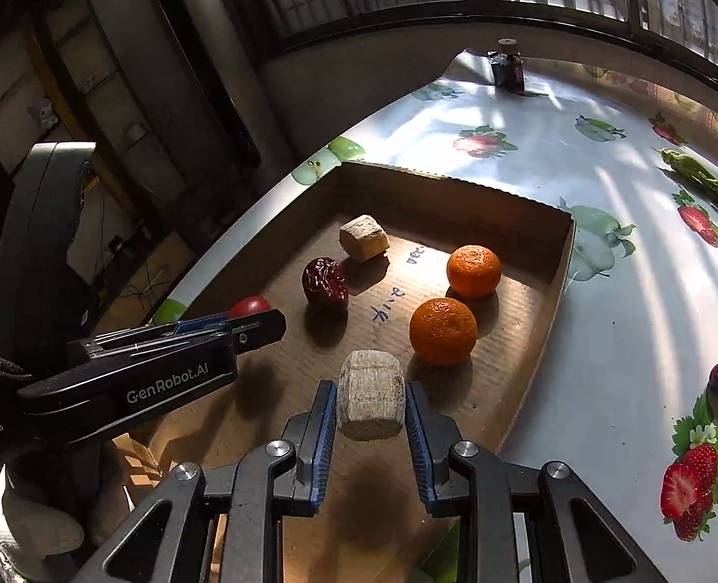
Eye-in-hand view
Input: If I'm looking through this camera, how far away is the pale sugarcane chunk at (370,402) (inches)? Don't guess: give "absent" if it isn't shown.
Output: 4.2
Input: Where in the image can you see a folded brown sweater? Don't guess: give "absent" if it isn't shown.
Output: absent
